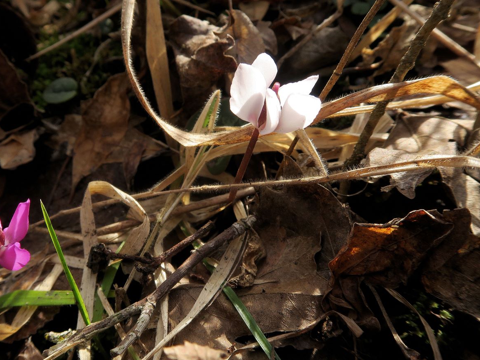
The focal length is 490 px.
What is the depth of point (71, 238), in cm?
14.3
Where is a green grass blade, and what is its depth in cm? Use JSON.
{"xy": [262, 339], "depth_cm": 10.6}
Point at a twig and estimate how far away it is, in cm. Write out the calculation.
Position in the image: (156, 293)
Edge pixels: (51, 351), (255, 218)
Size in the image = sqrt((255 - 51)^2 + (351 - 218)^2) = 244 px
Real size: about 5.7 cm
Depth = focal length * real size / size in the image = 490 * 5.7 / 244 = 11.4 cm
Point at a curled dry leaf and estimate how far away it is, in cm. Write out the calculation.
Position in the image: (382, 259)
Edge pixels: (324, 306), (460, 209)
Size in the image = sqrt((460 - 324)^2 + (306 - 209)^2) = 167 px
Real size: about 3.7 cm
Depth = focal length * real size / size in the image = 490 * 3.7 / 167 = 10.9 cm
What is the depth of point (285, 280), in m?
0.11
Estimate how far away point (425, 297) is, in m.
0.11
